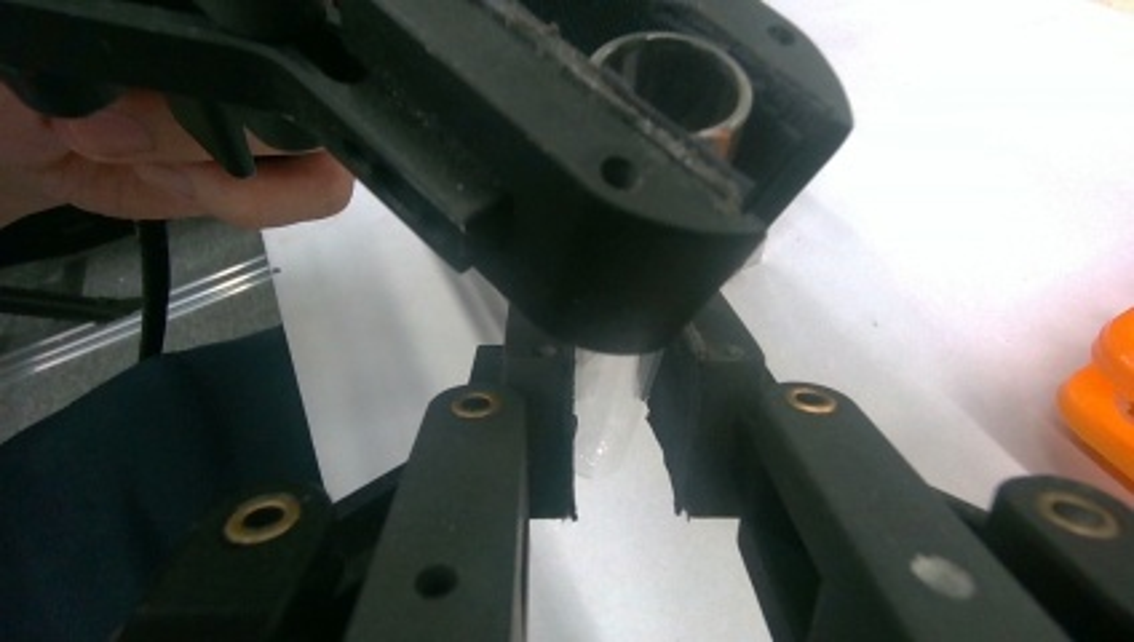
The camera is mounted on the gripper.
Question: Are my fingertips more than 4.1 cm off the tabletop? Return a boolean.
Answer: True.

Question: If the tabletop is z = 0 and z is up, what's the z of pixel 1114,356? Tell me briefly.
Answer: Its height is 4.4 cm.

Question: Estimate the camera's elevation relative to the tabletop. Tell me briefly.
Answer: The camera is at 19.1 cm.

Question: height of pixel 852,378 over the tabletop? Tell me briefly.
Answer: It's 0.0 cm up.

